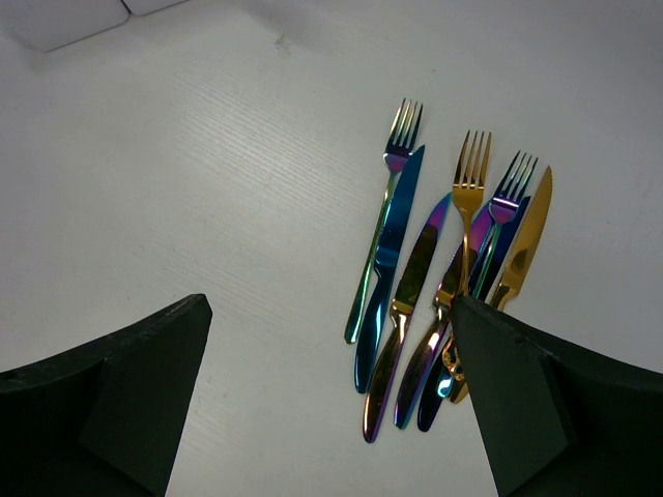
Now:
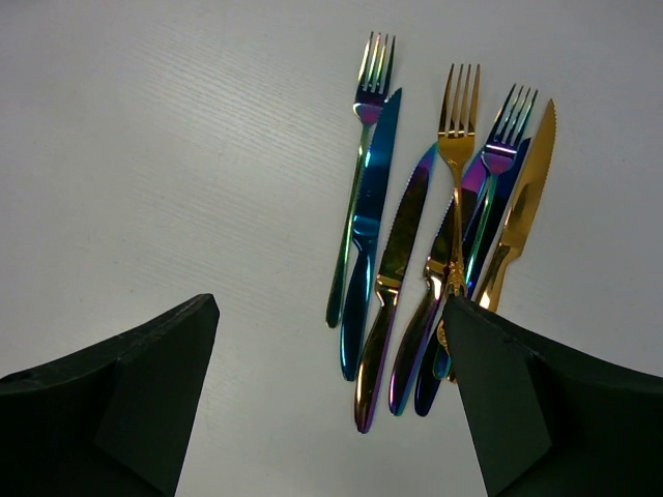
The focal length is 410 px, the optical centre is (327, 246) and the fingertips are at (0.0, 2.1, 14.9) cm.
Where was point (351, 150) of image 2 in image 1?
[378, 192]
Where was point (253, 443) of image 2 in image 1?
[267, 446]
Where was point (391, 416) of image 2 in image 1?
[395, 430]
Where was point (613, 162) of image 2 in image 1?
[600, 222]
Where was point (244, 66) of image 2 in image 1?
[294, 115]
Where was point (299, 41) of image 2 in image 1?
[343, 99]
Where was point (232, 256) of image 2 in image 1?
[267, 272]
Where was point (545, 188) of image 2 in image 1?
[541, 239]
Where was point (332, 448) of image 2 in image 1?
[339, 456]
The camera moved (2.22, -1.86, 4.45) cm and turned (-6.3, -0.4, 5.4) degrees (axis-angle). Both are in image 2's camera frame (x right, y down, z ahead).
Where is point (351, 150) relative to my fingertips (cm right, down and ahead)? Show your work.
Match in image 1: (378, 192)
Lens distortion: small
With the camera's turn undone = (378, 192) rotated by (6.3, 0.4, -5.4) degrees = (374, 140)
Shift in x = 374 - 351 = 23 px
Pixels from centre = 374 - 327 = 47 px
Depth = (focal length * move right - pixels from centre * move ahead) / shift = (410 * 2.22 - 47 * 4.45) / 23 = (910.2 - 209.15) / 23 = 701.05 / 23 = 30.5 cm
Right of the camera = (x - centre x) * depth / focal length = (351 - 327) * 30.5 / 410 = 1.8 cm
Down from the camera = (y - centre y) * depth / focal length = (150 - 246) * 30.5 / 410 = -7.1 cm
From the fingertips = (right, down, depth) - fingertips = (1.8, -7.1, 30.5) - (0.0, 2.1, 14.9) = (1.8, -9.2, 15.6) cm
If I closed now, would that point be between the fingertips? no
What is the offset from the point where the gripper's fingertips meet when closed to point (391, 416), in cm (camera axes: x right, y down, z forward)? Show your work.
Match in image 1: (395, 430)
Lens distortion: small
With the camera's turn undone = (395, 430) rotated by (6.3, 0.4, -5.4) degrees = (409, 372)
Shift in y = 372 - 416 = -44 px
Pixels from centre = 372 - 246 = 126 px
Depth = (focal length * move down - pixels from centre * move ahead) / shift = (410 * (-1.86) - 126 * 4.45) / (-44) = (-762.6 - 560.7) / (-44) = -1323.3 / (-44) = 30.1 cm
Right of the camera = (x - centre x) * depth / focal length = (391 - 327) * 30.1 / 410 = 4.7 cm
Down from the camera = (y - centre y) * depth / focal length = (416 - 246) * 30.1 / 410 = 12.5 cm
From the fingertips = (right, down, depth) - fingertips = (4.7, 12.5, 30.1) - (0.0, 2.1, 14.9) = (4.7, 10.4, 15.2) cm
If I closed now, would that point be between the fingertips? no
